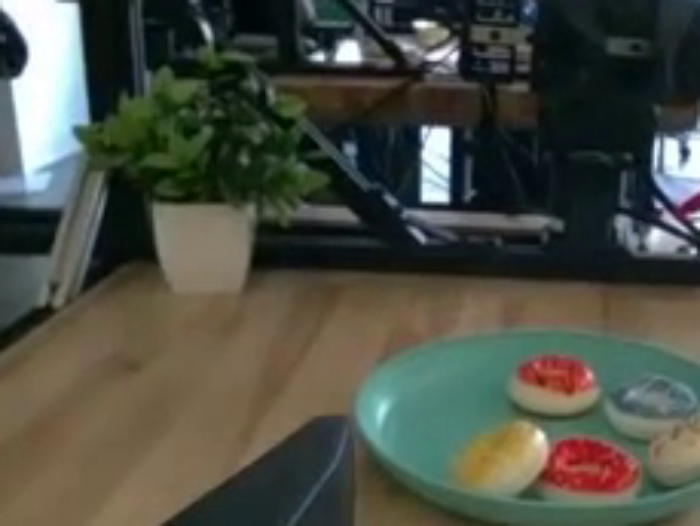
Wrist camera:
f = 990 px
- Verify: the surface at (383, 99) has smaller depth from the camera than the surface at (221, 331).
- no
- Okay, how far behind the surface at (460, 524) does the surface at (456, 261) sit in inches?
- ~13.0 inches
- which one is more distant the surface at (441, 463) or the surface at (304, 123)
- the surface at (304, 123)
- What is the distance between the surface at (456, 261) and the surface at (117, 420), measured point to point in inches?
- ~12.2 inches
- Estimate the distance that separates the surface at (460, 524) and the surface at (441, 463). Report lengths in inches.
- ~1.8 inches
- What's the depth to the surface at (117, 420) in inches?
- ~21.5 inches
